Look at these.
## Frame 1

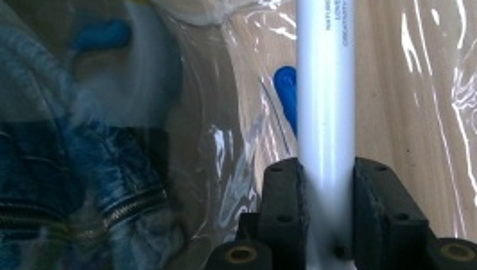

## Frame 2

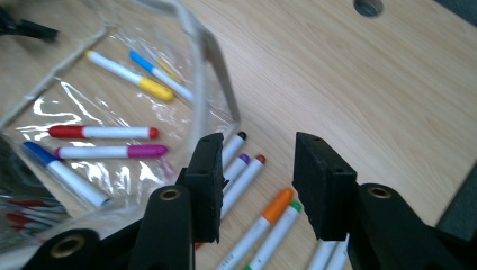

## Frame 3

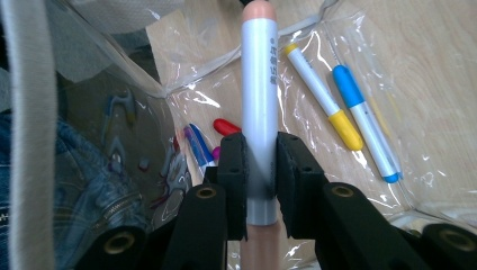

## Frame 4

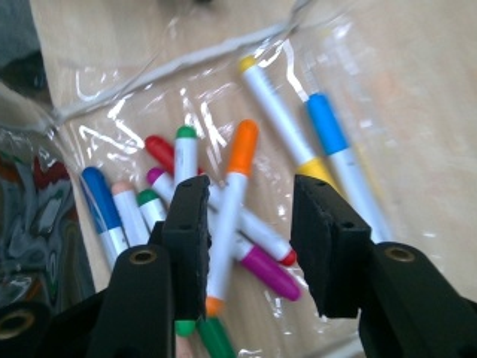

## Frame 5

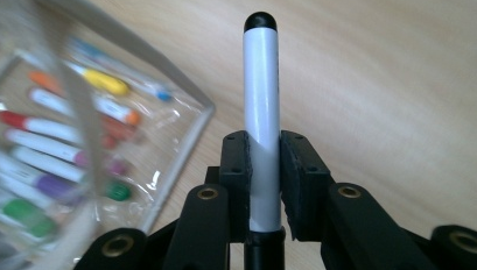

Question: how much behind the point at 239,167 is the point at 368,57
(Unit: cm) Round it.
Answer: about 17 centimetres

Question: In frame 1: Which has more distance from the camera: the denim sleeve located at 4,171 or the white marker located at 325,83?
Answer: the denim sleeve

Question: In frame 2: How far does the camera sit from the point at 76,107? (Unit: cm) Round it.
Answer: about 32 centimetres

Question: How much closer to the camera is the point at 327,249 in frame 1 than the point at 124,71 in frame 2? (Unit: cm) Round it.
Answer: 21 centimetres

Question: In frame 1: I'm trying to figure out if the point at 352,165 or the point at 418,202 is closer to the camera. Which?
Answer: the point at 352,165

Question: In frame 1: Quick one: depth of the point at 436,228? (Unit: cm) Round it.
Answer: about 20 centimetres

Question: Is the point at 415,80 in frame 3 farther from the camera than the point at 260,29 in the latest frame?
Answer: yep

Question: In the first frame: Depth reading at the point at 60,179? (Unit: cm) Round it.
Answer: about 27 centimetres

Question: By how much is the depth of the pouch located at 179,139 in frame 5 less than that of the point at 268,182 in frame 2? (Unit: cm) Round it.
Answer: 5 centimetres

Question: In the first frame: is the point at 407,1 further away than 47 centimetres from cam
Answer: nope

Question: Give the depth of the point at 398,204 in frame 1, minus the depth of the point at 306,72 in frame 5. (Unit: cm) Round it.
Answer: -17 centimetres

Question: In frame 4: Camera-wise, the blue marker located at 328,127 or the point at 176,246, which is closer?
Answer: the point at 176,246

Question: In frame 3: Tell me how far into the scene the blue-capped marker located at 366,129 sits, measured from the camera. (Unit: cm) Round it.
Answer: about 25 centimetres

